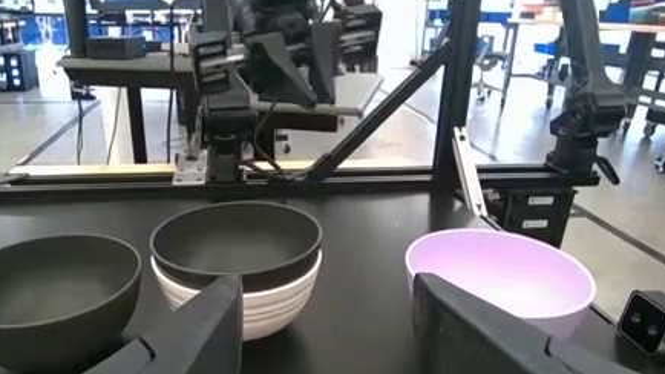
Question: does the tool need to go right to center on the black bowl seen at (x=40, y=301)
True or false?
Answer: false

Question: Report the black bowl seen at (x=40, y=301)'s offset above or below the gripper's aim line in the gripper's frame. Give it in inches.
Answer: 7.0 down

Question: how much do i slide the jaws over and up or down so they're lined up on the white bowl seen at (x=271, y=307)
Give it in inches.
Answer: 0.8 left, 6.0 down

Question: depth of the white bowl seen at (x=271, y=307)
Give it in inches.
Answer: 15.7

